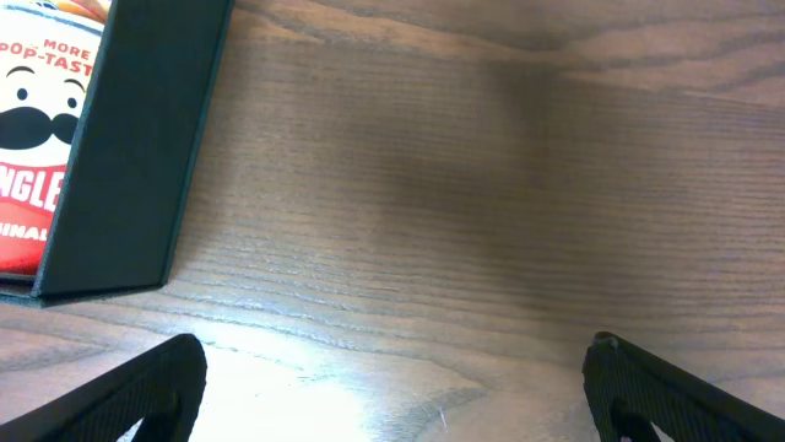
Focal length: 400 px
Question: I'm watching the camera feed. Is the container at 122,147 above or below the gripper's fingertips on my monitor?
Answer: Above.

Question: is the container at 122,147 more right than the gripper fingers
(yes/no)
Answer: No

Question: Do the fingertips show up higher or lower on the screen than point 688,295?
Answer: Lower.

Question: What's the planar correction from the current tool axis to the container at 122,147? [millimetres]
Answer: Left: 110 mm / up: 31 mm.

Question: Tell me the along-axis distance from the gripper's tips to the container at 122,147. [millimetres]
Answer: Approximately 86 mm.

